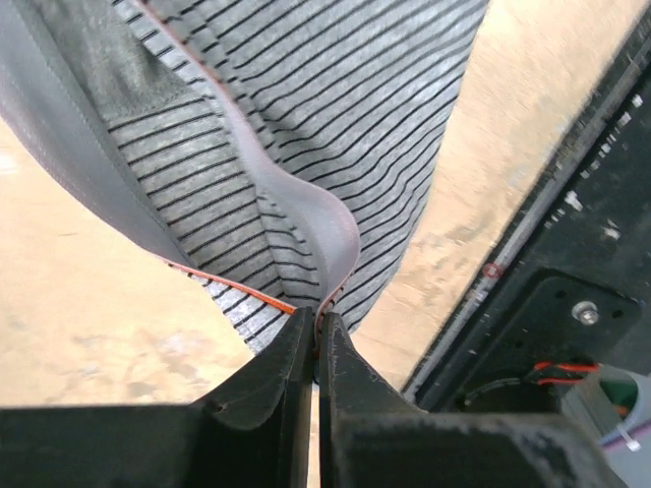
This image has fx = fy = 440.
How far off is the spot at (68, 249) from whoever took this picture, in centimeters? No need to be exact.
24 cm
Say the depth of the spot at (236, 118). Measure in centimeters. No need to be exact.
18 cm
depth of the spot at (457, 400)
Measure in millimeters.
285 mm
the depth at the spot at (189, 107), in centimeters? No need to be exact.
18 cm
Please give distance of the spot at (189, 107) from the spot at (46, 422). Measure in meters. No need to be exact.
0.17 m
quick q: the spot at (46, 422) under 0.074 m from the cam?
yes
